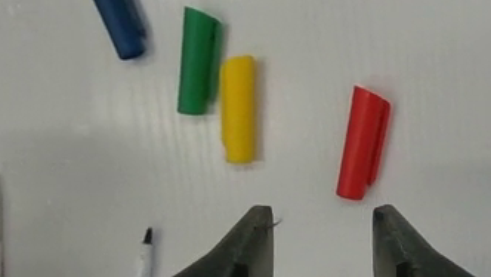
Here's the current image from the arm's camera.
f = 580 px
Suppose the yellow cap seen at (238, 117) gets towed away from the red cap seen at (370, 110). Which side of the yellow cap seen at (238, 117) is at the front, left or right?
Left

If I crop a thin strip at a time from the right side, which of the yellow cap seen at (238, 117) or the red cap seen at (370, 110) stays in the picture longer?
The yellow cap

